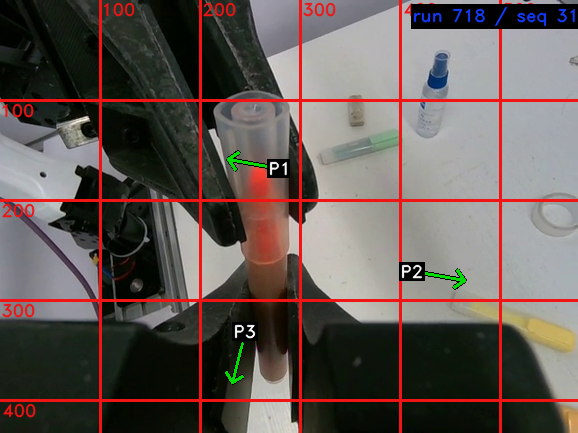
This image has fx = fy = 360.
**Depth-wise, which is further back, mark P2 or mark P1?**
Mark P2

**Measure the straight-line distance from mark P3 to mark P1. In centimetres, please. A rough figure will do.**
Approx. 5 cm

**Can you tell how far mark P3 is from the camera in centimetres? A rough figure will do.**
Approx. 7 cm

